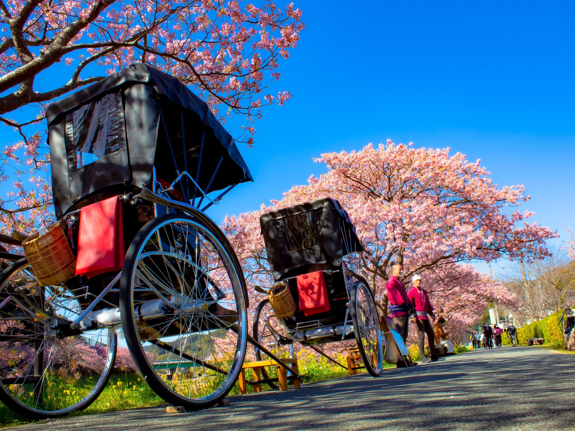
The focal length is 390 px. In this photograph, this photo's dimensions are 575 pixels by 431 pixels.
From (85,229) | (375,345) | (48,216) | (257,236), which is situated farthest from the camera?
(257,236)

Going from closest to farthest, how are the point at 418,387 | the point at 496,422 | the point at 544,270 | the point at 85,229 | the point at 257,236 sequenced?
the point at 496,422 → the point at 85,229 → the point at 418,387 → the point at 257,236 → the point at 544,270

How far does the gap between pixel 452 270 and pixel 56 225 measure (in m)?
20.2

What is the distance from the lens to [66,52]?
205 inches

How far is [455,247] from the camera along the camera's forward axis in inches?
576

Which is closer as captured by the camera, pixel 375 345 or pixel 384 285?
pixel 375 345

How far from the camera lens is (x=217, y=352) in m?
2.95

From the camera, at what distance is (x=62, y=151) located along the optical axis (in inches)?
120

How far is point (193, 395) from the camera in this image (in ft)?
10.5

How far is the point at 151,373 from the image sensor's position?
6.27 feet

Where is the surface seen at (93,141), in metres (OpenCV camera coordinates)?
(-1.45, -0.56, 2.94)

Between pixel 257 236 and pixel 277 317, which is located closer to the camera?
pixel 277 317

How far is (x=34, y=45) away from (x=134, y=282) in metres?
5.16

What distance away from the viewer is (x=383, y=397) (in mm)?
2408

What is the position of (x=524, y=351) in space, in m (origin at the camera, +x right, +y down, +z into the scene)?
(6.43, 3.70, 10.36)

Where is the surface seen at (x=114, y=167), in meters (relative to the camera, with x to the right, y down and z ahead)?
(-1.19, -0.33, 2.71)

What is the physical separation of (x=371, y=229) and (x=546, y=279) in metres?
31.3

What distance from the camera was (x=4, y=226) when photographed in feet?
25.0

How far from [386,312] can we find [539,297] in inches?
1290

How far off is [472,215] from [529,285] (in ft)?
102

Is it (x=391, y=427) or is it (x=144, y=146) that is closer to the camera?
(x=391, y=427)

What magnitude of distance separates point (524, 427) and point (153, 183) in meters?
2.31

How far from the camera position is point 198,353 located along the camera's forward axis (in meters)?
2.92
